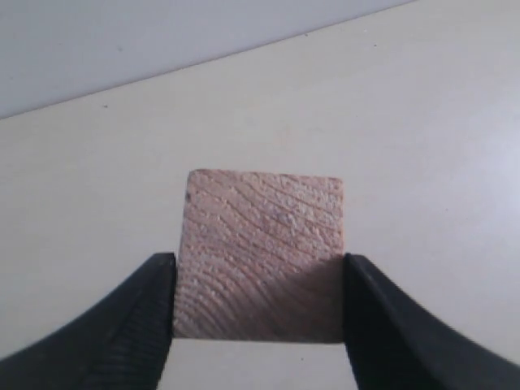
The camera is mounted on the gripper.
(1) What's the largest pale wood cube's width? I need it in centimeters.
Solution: 4.4 cm.
